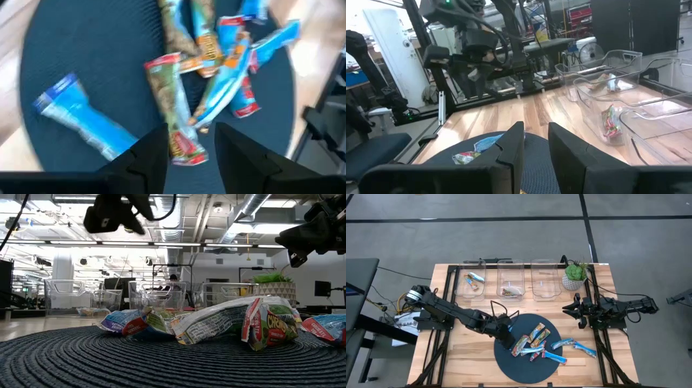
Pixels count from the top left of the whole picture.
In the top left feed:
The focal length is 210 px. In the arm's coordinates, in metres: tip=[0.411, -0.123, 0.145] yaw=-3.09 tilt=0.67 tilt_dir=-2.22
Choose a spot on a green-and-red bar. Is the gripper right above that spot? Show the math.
Green-and-red bar: pixel (173, 103)
Going straight down, the gripper lands at: (126, 129)
Offset right in the picture ~ 0.050 m
Offset up in the picture ~ 0.029 m
Picture right, in the arm's axes = (cos(yaw), sin(yaw)) = (cos(-3.09), sin(-3.09)) = (-0.999, -0.052)
Picture up, in the arm's axes = (-sin(yaw), cos(yaw)) = (0.052, -0.999)
Move = offset right * picture right + offset up * picture up = 0.050 * (-0.999, -0.052) + 0.029 * (0.052, -0.999) = (-0.048, -0.032) m
Goal = tip + move = (0.411, -0.123) + (-0.048, -0.032) = (0.363, -0.155) m
Distance to move = sqrt((-0.048)**2 + (-0.032)**2) = 0.058 m
Lined up (within 0.02 m)? 0.058 >= 0.02, so no
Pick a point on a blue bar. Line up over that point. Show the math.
Blue bar: pixel (83, 117)
Going straight down, the gripper lands at: (126, 129)
Offset right in the picture ~ -0.043 m
Offset up in the picture ~ 0.012 m
Picture right, in the arm's axes = (cos(yaw), sin(yaw)) = (cos(-3.09), sin(-3.09)) = (-0.999, -0.052)
Picture up, in the arm's axes = (-sin(yaw), cos(yaw)) = (0.052, -0.999)
Move = offset right * picture right + offset up * picture up = -0.043 * (-0.999, -0.052) + 0.012 * (0.052, -0.999) = (0.044, -0.010) m
Goal = tip + move = (0.411, -0.123) + (0.044, -0.010) = (0.455, -0.133) m
Distance to move = sqrt(0.044**2 + (-0.010)**2) = 0.045 m
Lined up before moving (within 0.02 m)? 0.045 >= 0.02, so no
